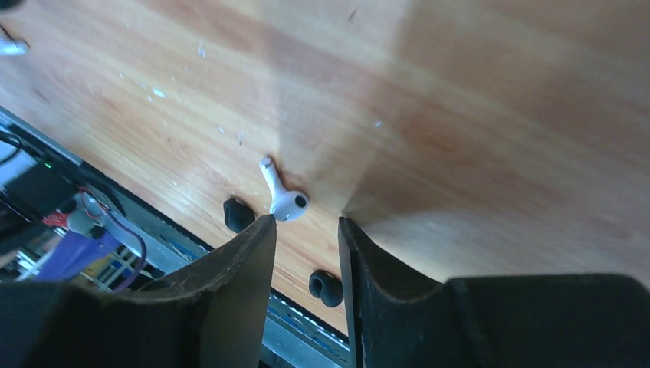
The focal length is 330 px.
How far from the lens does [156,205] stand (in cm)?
34.3

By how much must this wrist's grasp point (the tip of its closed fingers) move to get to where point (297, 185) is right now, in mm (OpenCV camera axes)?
(-5, -16, 1)

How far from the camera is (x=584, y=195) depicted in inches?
3.06

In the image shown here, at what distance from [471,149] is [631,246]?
0.148ft

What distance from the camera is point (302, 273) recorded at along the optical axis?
24.0 centimetres

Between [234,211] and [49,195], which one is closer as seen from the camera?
[234,211]

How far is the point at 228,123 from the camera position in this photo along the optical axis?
0.14m

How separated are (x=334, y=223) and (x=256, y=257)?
0.06m

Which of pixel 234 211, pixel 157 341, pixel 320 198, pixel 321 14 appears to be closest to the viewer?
pixel 157 341

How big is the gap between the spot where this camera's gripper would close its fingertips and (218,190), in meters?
0.09

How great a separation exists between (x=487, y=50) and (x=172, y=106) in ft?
0.46

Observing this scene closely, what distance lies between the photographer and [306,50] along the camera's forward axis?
0.09m

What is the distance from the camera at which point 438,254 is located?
129mm

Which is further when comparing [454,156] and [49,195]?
[49,195]

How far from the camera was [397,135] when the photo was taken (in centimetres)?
9.6

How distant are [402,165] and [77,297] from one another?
8.8cm

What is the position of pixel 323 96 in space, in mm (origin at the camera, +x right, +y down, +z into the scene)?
(0, -26, 101)

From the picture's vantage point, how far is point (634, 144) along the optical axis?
0.211 feet

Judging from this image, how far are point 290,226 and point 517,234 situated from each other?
0.390 ft

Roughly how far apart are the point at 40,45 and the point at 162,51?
0.421 feet

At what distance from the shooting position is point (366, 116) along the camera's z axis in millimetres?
97

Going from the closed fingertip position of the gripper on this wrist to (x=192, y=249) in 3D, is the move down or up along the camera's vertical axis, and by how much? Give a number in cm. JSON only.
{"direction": "down", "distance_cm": 6.6}

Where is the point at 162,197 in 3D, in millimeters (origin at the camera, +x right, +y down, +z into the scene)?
(-148, 14, 304)

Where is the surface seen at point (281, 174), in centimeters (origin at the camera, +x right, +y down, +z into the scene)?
(-1.8, -0.3, 15.0)

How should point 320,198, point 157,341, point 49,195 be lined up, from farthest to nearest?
point 49,195 → point 320,198 → point 157,341

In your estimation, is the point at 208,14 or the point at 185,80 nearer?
the point at 208,14

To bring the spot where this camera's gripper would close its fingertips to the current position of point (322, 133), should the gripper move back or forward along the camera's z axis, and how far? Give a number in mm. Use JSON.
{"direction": "back", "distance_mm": 35}
